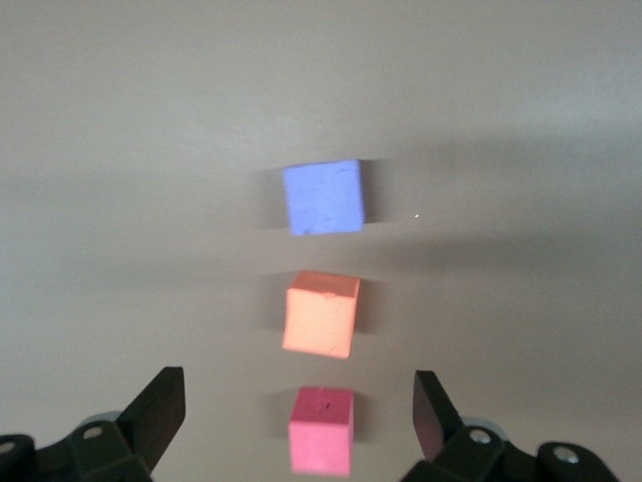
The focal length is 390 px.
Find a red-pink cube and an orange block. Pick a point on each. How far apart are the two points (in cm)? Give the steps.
Red-pink cube: pixel (321, 431), depth ~ 38.3 cm
Orange block: pixel (321, 314), depth ~ 35.4 cm
Gap in the image plane ~ 12.1 cm
Depth gap = 38.3 - 35.4 = 2.9 cm
Straight-line distance = sqrt(gap in the image plane**2 + depth gap**2) = sqrt(12.1**2 + 2.9**2) = 12.4 cm
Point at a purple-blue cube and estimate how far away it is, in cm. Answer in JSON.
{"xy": [323, 197], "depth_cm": 32.4}
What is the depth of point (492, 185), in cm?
35.9
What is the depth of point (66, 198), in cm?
41.7
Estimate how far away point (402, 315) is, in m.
0.403
